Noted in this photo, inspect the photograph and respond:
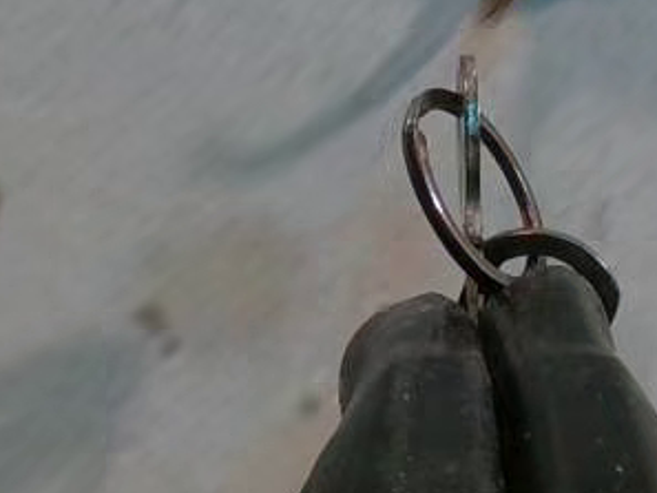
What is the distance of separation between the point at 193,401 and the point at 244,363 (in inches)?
0.44

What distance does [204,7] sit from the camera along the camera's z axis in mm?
152

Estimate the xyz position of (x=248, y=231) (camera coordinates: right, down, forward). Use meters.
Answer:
(-0.014, -0.002, 0.153)

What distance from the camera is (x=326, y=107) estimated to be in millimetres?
150

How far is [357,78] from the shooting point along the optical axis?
0.149 metres

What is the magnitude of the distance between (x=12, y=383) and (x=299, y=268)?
2.13 inches

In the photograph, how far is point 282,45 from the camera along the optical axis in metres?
0.151

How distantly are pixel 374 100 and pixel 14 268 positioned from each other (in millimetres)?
69

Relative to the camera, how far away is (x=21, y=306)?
15.6 cm

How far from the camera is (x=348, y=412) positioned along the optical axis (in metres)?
0.073

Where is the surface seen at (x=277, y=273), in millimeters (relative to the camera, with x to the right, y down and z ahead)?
(-9, 5, 153)

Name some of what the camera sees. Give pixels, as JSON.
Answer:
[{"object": "key ring", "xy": [472, 177]}]

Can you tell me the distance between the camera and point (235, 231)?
153mm

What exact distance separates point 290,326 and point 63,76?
5.8cm

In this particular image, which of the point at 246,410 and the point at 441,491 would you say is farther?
the point at 246,410

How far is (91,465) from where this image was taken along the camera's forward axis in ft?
0.514

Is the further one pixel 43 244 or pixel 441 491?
pixel 43 244

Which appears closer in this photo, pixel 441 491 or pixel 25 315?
pixel 441 491
